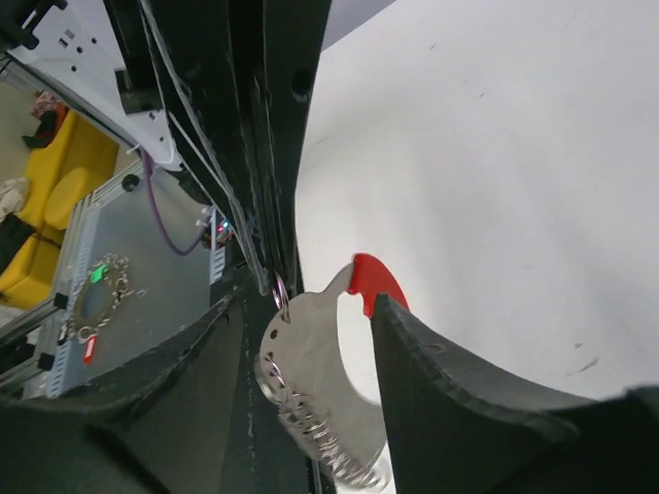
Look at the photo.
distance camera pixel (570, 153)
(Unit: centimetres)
43.0
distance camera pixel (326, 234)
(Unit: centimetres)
54.7
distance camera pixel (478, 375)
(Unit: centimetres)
8.2
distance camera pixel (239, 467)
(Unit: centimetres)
45.7
